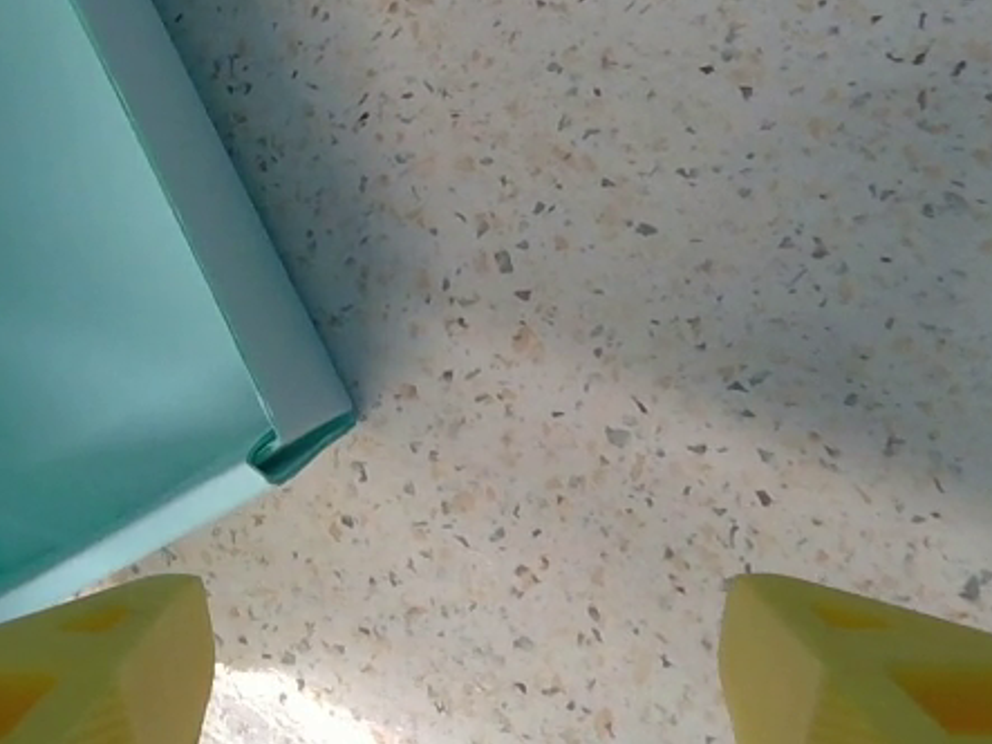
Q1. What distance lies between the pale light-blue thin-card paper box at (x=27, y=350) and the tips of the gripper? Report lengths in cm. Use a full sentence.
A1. The Euclidean distance from the gripper fingertips to the pale light-blue thin-card paper box is 15.3 cm.

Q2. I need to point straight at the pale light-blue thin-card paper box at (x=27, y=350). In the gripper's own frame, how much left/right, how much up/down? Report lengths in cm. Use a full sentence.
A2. In the gripper's frame, pointing the fingers straight at the pale light-blue thin-card paper box at (x=27, y=350) calls for a shift of 10.2 cm left and 3.1 cm down.

